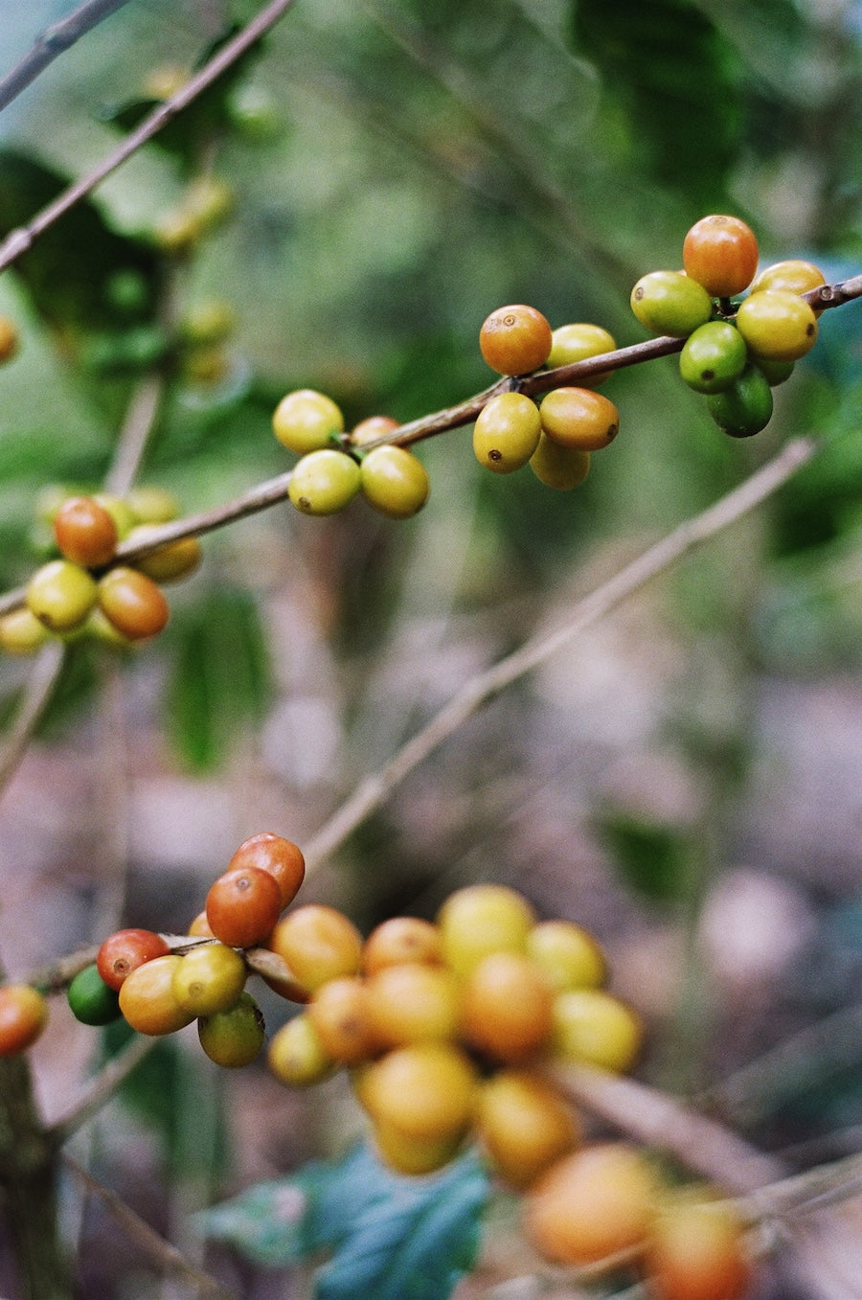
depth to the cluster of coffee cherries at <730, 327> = 18.3 centimetres
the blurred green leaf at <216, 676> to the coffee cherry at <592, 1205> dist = 39.1 centimetres
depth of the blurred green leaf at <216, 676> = 51.5 centimetres
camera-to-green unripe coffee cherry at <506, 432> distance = 18.4 centimetres
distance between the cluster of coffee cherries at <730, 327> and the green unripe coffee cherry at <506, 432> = 3.7 centimetres
